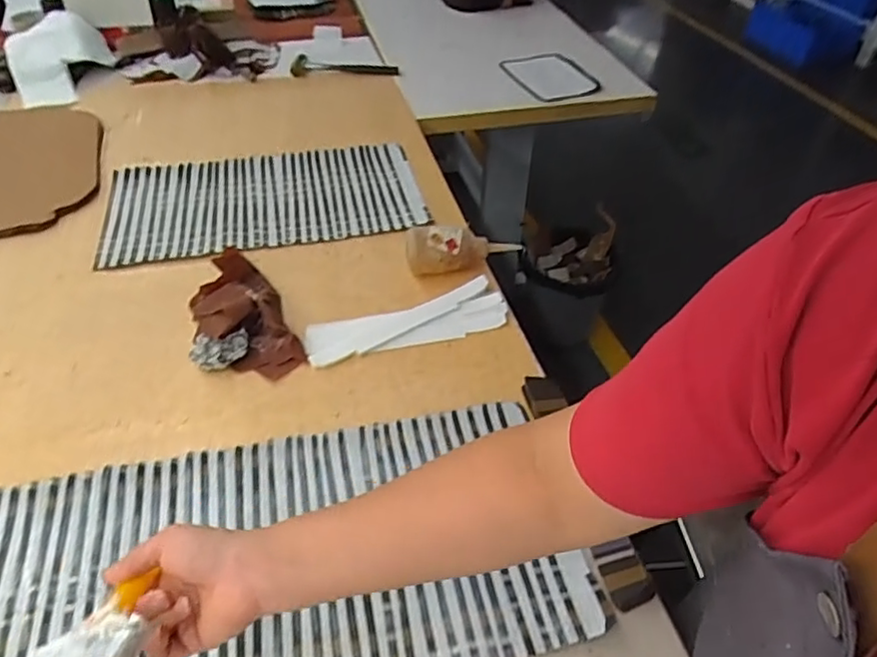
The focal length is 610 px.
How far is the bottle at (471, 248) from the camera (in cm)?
87.6
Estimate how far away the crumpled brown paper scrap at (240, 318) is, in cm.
80.5
